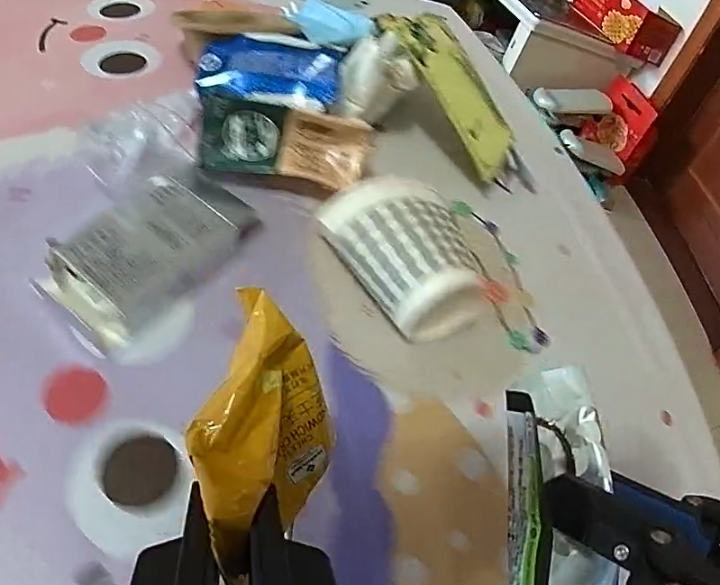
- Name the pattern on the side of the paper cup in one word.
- Checkered
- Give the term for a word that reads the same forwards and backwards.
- A palindrome
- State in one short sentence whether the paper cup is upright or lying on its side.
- The paper cup is lying on its side.
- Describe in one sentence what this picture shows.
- A gripper holds a yellow snack packet above a table with a colourful cartoon-like cover, where a paper cup and various wrappers and packets are lying.
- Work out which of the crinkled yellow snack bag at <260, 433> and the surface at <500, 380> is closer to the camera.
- The crinkled yellow snack bag at <260, 433>.
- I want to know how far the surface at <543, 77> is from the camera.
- 186.7 centimetres.
